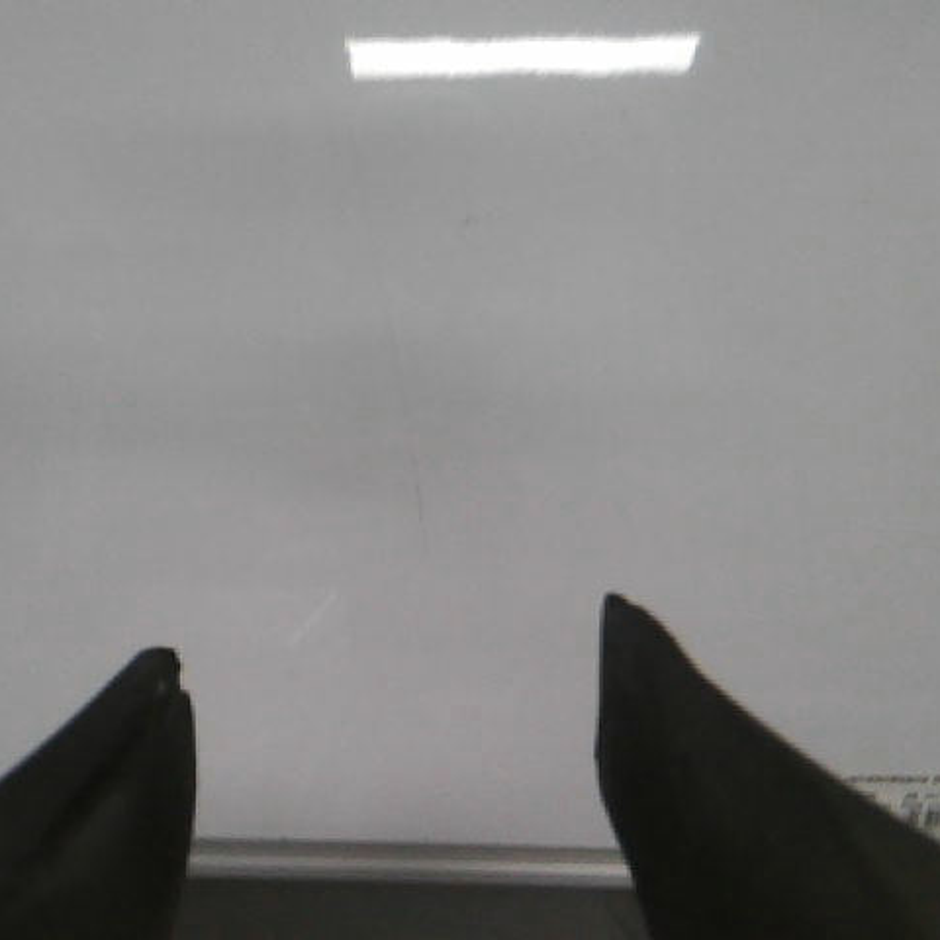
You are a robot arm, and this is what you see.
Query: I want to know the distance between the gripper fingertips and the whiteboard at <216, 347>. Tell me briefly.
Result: 0.219 m.
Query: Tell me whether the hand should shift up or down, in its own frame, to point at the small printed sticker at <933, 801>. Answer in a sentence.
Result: Move the gripper down.
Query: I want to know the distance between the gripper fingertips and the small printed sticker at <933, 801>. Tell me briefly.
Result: 0.339 m.
